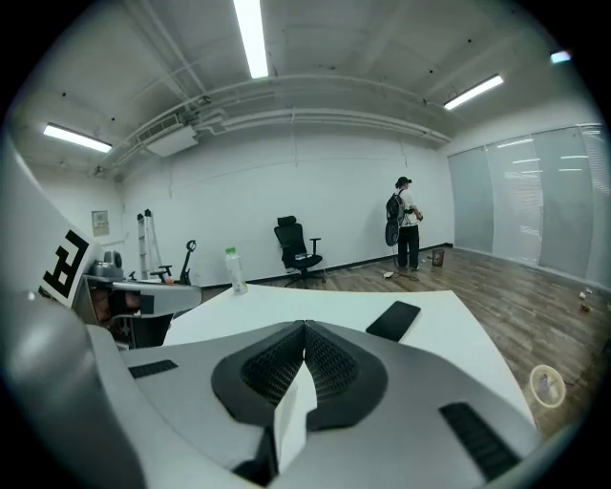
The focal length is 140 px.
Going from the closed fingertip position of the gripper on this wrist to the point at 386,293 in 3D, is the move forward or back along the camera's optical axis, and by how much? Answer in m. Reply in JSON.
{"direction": "forward", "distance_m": 0.326}

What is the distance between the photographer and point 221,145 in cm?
212.8

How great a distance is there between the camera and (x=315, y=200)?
2524 mm

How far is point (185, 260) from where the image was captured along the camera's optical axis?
1780 mm

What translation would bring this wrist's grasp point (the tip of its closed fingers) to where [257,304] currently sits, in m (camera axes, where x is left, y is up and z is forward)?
(0.173, -0.154, 0.391)

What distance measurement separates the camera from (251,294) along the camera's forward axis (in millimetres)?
573

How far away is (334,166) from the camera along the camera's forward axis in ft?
8.053

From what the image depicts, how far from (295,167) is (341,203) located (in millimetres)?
1075

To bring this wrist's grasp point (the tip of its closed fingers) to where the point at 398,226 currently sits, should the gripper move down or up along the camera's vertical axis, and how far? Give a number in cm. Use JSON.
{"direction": "up", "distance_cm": 41.4}

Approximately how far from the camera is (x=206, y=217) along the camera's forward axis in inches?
91.50

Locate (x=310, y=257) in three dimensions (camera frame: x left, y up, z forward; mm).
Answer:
(-77, -146, 2309)

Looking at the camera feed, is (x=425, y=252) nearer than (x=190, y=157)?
No

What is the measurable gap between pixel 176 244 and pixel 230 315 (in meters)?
3.014

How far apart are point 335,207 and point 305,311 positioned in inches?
95.86

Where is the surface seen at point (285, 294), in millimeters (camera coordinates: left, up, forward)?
(79, -182, 546)

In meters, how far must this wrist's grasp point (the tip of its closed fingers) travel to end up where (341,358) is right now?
0.046

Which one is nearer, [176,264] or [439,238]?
[176,264]

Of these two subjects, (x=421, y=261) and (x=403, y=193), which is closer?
(x=403, y=193)

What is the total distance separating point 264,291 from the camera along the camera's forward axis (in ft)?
1.928

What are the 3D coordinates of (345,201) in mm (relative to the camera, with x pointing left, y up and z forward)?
(-740, 897, 2590)

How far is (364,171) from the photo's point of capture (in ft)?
8.301

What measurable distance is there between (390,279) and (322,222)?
155.0 centimetres

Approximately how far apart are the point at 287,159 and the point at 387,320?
2759mm

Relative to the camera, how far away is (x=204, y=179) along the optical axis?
220.3cm

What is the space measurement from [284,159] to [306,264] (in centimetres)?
188.0
